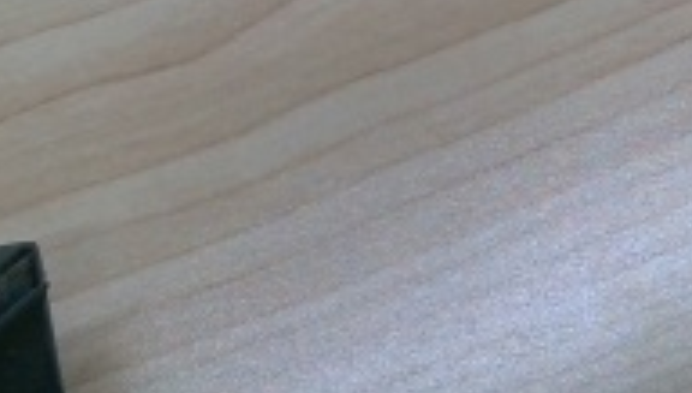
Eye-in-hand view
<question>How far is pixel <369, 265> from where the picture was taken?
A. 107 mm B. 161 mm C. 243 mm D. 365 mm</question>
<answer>A.</answer>
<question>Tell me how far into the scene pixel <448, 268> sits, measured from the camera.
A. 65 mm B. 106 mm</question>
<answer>B.</answer>
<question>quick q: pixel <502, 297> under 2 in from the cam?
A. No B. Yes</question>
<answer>A.</answer>
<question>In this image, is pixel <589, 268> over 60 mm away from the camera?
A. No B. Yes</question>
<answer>B.</answer>
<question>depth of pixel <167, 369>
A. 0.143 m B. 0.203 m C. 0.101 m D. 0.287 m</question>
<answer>C.</answer>
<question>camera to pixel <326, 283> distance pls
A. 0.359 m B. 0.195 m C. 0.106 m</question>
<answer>C.</answer>
